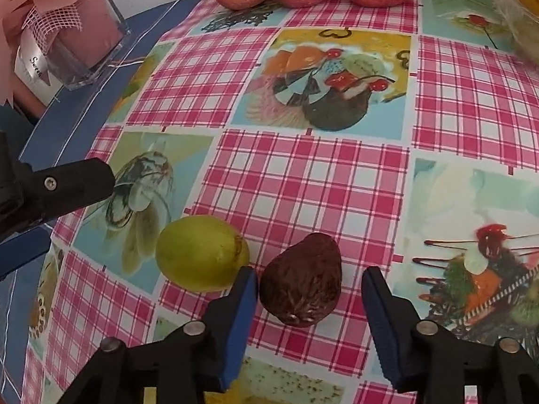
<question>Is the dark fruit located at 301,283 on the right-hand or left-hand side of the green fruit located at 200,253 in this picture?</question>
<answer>right</answer>
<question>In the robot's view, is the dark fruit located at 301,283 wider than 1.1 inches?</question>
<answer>yep</answer>
